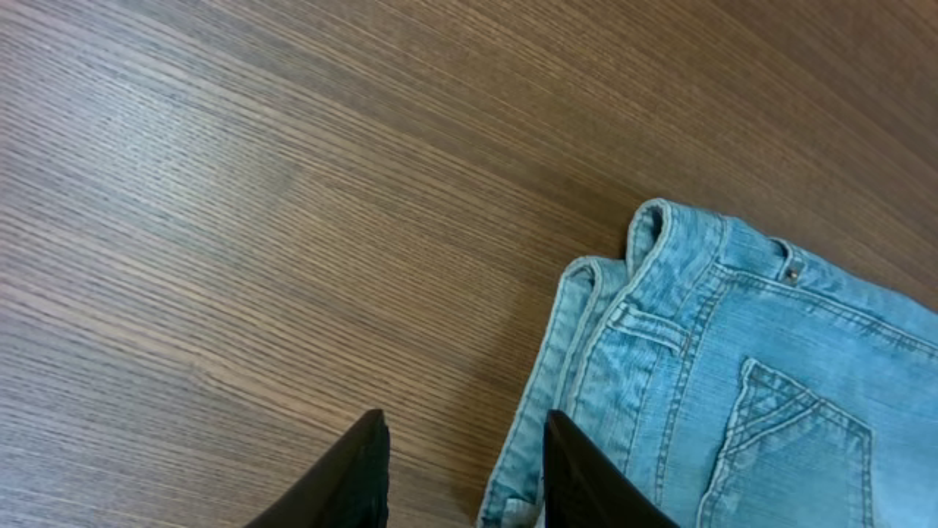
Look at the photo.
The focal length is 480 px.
Tell me whether the denim sits left of the fingers. (yes/no) no
How far in the gripper's pointing direction does the denim lie beyond the fingertips? Report lengths in millimeters. approx. 126 millimeters
